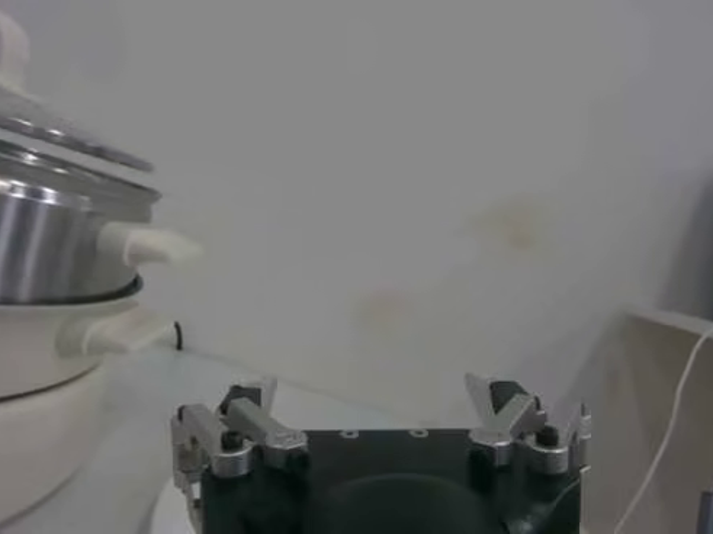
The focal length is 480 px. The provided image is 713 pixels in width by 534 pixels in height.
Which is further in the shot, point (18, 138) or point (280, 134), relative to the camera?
point (280, 134)

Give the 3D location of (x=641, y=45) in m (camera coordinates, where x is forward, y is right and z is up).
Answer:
(0.692, 0.409, 0.318)

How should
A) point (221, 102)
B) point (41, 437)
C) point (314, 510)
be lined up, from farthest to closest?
1. point (221, 102)
2. point (41, 437)
3. point (314, 510)

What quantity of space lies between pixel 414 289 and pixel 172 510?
0.459 metres

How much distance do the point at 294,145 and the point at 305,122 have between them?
0.038 m

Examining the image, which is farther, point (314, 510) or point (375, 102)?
point (375, 102)

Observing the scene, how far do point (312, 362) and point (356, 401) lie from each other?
85mm

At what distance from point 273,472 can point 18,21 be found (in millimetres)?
798

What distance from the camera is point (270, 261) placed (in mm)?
695

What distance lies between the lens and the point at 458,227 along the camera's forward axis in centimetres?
70.3

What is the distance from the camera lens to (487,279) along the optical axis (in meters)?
0.710

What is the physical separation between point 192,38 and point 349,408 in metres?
0.570

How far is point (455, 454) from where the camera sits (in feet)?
0.506

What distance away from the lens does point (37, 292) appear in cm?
25.4

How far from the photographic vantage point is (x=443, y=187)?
0.699 meters

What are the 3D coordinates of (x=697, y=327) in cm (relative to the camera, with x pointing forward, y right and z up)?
(58.3, 41.7, -7.4)

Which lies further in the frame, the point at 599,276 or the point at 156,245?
the point at 599,276

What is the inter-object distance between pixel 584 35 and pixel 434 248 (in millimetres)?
370

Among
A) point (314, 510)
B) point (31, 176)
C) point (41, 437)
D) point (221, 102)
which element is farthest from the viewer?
point (221, 102)

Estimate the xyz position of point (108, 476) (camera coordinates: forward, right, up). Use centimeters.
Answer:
(35.6, -18.9, -16.0)

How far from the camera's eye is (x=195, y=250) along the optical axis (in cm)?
32.4

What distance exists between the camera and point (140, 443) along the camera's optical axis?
1.359ft

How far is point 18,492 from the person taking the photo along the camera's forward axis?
11.11 inches
